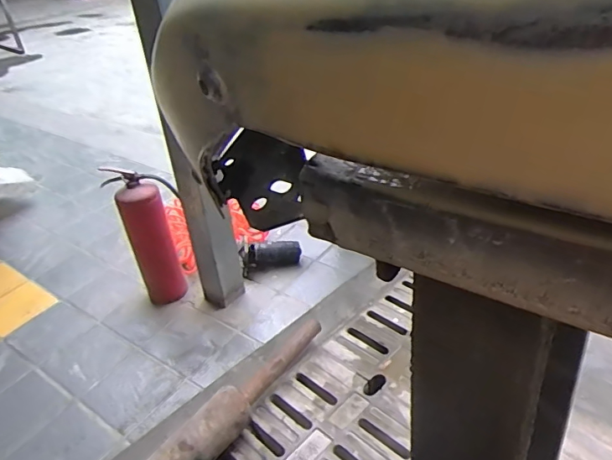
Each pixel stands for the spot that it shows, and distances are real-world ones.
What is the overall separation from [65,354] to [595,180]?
159.4 centimetres

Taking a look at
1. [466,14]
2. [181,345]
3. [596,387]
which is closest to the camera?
[466,14]

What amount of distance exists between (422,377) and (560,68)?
7.60 inches

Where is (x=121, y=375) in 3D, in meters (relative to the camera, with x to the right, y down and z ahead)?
(-0.525, 0.415, 1.360)

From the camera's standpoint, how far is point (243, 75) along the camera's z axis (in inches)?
7.35

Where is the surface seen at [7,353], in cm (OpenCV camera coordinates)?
(-89.2, 37.0, 142.8)

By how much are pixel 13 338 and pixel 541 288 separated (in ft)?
5.501

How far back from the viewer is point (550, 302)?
151 millimetres

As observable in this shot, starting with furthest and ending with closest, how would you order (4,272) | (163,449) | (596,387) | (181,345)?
(4,272) > (181,345) > (596,387) > (163,449)

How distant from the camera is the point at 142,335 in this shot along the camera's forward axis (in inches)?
58.21

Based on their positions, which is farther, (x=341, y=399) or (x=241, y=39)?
(x=341, y=399)

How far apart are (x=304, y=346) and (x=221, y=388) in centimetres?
26.7

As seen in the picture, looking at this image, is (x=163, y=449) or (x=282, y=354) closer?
(x=163, y=449)

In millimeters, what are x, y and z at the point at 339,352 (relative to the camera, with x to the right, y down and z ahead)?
(101, 363, 1420)

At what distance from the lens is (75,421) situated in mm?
1220

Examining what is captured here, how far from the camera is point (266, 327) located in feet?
4.649

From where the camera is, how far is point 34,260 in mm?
1912

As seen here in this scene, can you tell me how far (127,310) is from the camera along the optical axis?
157.9 centimetres

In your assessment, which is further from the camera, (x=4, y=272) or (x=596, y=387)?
(x=4, y=272)

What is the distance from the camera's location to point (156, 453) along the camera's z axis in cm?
107.8

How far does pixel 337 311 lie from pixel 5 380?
3.246 feet

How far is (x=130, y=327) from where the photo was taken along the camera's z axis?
1.521 metres

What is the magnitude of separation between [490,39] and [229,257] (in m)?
1.379
